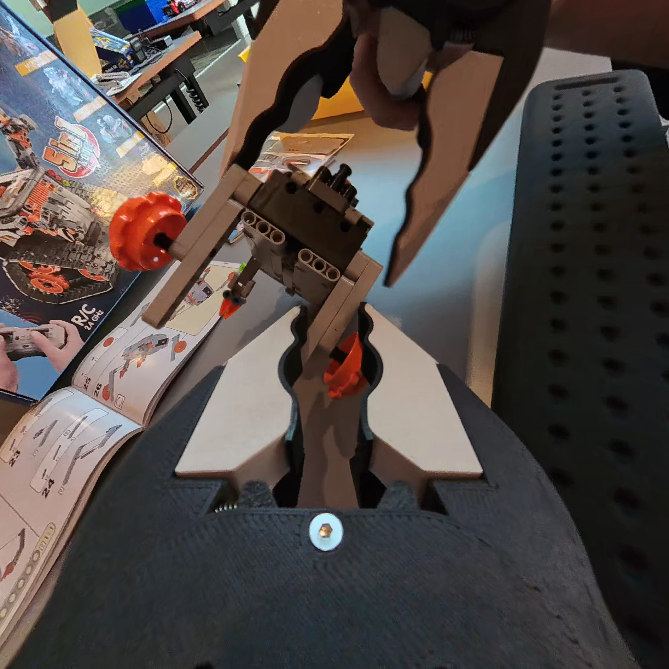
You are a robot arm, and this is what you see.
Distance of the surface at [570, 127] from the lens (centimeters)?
25.5 centimeters
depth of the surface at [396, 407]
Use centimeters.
7.9 centimeters
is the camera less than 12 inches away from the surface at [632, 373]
Yes
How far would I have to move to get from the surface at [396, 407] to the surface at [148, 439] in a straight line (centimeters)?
6.4 centimeters
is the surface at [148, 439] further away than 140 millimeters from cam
No
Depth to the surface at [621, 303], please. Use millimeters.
165 millimeters
